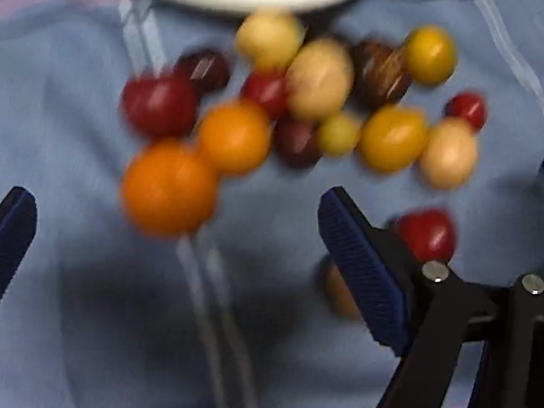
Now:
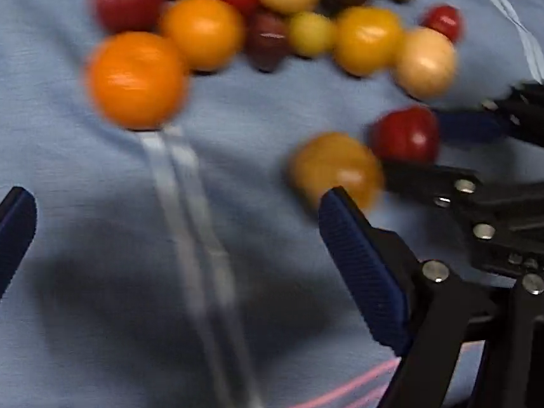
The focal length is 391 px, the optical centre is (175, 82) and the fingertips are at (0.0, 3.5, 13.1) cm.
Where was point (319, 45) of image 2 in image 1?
[346, 143]
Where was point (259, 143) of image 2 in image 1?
[285, 247]
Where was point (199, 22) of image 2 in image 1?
[229, 136]
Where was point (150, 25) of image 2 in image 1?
[180, 132]
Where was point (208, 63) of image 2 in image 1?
[237, 171]
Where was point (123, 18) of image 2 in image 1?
[154, 127]
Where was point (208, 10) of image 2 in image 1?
[239, 121]
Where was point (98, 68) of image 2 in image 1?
[129, 179]
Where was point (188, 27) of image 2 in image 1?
[219, 142]
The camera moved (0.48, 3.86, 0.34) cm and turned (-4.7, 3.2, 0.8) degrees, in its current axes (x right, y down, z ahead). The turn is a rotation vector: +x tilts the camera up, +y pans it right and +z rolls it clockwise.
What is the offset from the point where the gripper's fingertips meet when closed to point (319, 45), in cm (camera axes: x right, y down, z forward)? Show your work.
Same point in image 1: (346, 143)
Lens distortion: too large to triangulate
Depth by eye ~ 20.4 cm
Right of the camera ~ 7.9 cm
Down from the camera ~ -2.1 cm
Offset = (right, down, depth) - fingertips = (7.9, -2.1, 20.4) - (0.0, 3.5, 13.1) = (7.9, -5.6, 7.3) cm
Between the fingers? no
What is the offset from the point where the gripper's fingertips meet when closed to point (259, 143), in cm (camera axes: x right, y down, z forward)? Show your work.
Same point in image 1: (285, 247)
Lens distortion: too large to triangulate
Depth by eye ~ 19.2 cm
Right of the camera ~ 4.3 cm
Down from the camera ~ 3.0 cm
Offset = (right, down, depth) - fingertips = (4.3, 3.0, 19.2) - (0.0, 3.5, 13.1) = (4.3, -0.5, 6.1) cm
Between the fingers? no
